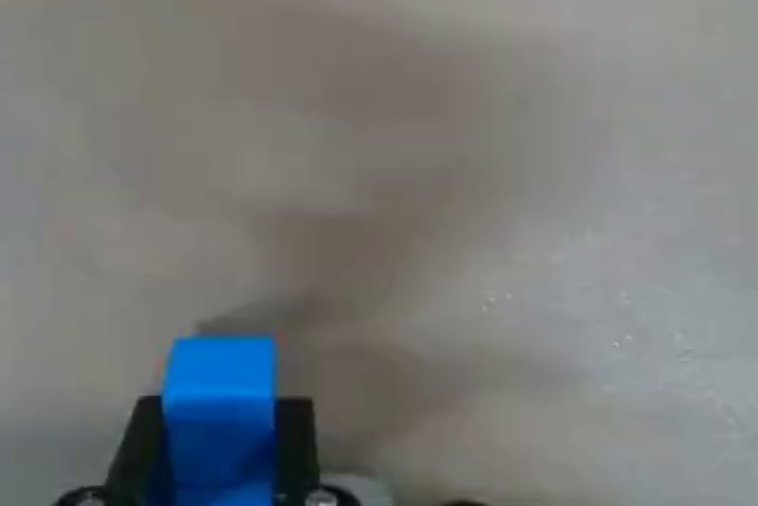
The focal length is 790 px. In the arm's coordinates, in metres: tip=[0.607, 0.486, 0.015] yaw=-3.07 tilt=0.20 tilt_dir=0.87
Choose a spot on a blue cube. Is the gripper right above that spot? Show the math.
Blue cube: at (221, 400)
Spot straight below the gripper: (230, 431)
Error right in the picture ≈ 0.002 m
Error up in the picture ≈ 0.017 m
Picture right, in the arm's axes = (cos(yaw), sin(yaw)) = (cos(-3.07), sin(-3.07)) = (-0.997, -0.072)
Picture up, in the arm's axes = (-sin(yaw), cos(yaw)) = (0.072, -0.997)
Move = error right × picture right + error up × picture up = 0.002 × (-0.997, -0.072) + 0.017 × (0.072, -0.997) = (-0.001, -0.017) m
New position = tip + move = (0.607, 0.486) + (-0.001, -0.017) = (0.606, 0.469) m
Length of the move = √((-0.001)² + (-0.017)²) = 0.017 m
Lined up (within 0.02 m)? 0.017 < 0.02, so yes
